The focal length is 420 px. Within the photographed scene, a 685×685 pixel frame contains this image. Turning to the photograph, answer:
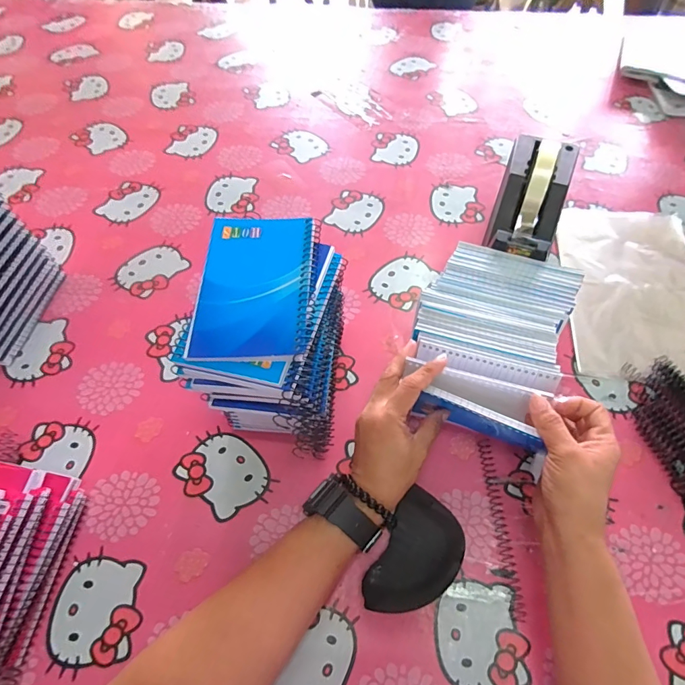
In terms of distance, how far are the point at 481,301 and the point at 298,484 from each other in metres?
0.25

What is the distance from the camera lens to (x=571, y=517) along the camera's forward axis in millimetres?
288

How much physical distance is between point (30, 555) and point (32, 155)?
0.63 m

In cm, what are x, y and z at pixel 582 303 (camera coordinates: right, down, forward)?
(29.2, -4.5, 49.2)

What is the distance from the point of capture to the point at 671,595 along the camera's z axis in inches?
12.85

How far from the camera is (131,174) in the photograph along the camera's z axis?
0.67 metres

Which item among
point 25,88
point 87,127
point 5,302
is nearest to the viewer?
point 5,302

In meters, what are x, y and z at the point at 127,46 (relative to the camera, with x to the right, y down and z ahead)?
(-0.411, -0.570, 0.889)

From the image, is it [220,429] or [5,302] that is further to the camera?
[5,302]

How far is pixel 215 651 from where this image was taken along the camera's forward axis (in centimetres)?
28.2

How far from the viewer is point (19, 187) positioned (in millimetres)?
665

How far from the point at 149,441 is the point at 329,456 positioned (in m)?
0.18

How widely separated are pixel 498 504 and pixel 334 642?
0.18 m

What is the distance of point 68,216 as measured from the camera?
62.7 centimetres

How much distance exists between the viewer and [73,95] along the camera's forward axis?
2.623ft

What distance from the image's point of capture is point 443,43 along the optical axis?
2.815ft

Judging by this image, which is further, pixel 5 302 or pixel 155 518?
pixel 5 302

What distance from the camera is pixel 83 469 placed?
42.4 cm

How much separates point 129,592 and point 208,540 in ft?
0.24

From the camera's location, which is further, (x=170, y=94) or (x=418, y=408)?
(x=170, y=94)

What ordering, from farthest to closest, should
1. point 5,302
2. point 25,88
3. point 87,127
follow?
point 25,88
point 87,127
point 5,302

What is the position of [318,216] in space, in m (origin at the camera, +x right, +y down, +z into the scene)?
(-0.030, -0.172, 0.599)

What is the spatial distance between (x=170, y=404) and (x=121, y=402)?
53 millimetres
